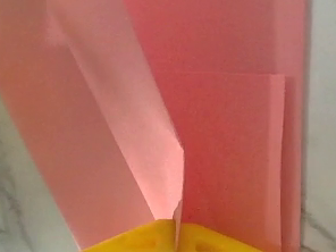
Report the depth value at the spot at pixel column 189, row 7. Approximately 9 cm.
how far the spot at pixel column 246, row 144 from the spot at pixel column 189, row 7 Approximately 3 cm.
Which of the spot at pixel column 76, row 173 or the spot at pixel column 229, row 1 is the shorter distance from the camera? I'd say the spot at pixel column 229, row 1.
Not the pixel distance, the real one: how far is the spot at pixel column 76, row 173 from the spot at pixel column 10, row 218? I'd say 3 cm.
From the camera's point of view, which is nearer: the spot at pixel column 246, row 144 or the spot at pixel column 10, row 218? Pretty sure it's the spot at pixel column 246, row 144.
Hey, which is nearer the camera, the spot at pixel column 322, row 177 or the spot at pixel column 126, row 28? The spot at pixel column 322, row 177 is nearer.
